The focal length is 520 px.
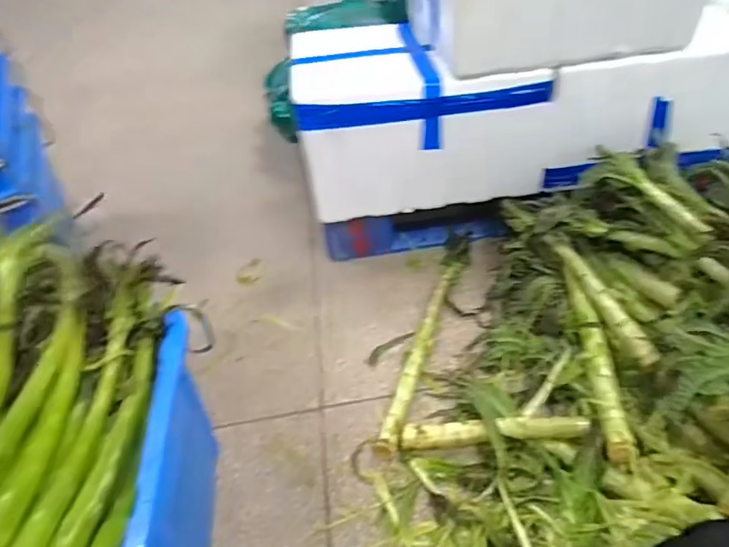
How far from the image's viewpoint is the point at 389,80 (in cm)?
115.7

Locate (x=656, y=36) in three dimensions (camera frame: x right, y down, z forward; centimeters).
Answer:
(67.2, -54.3, 111.8)

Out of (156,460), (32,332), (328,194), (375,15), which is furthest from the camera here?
(375,15)

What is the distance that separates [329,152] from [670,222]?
754 millimetres

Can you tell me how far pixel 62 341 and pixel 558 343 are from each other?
0.84 m

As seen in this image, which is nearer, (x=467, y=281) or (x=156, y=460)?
(x=156, y=460)

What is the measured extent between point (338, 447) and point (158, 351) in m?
0.42

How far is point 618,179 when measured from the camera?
40.90 inches

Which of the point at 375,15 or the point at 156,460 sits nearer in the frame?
the point at 156,460

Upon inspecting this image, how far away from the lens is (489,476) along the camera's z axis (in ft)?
3.14

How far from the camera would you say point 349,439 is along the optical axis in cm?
104.9

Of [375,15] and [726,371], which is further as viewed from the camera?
[375,15]

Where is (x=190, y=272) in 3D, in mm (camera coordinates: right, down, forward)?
(-549, -9, 1746)

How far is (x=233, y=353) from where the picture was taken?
1.26 m

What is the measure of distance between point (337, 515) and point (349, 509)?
0.079ft

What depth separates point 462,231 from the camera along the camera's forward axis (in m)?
1.48

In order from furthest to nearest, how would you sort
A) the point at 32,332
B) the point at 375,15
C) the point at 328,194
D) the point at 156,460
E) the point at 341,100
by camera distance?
the point at 375,15 → the point at 328,194 → the point at 341,100 → the point at 32,332 → the point at 156,460

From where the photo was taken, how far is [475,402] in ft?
3.50

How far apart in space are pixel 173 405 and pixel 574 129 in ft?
4.00

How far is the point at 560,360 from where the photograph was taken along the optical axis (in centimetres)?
101.0

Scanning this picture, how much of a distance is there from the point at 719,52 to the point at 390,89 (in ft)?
2.59

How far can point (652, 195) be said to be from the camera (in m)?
0.98

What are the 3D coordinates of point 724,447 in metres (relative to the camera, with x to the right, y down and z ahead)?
(0.617, 0.297, 0.851)
